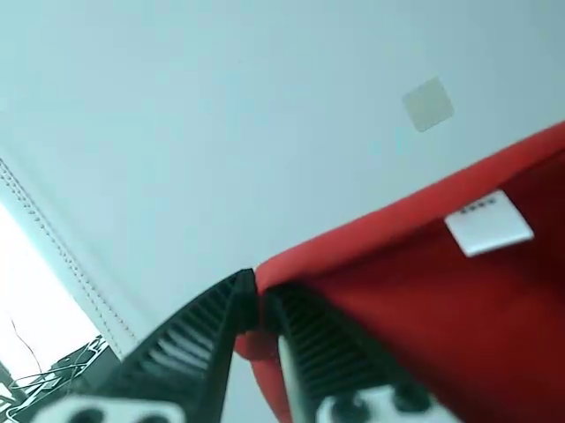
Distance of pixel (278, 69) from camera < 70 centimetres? Yes
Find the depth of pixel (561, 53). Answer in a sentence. Looking through the camera, pixel (561, 53) is about 0.565 metres away.
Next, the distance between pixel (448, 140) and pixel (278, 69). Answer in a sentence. The distance of pixel (448, 140) from pixel (278, 69) is about 0.267 metres.
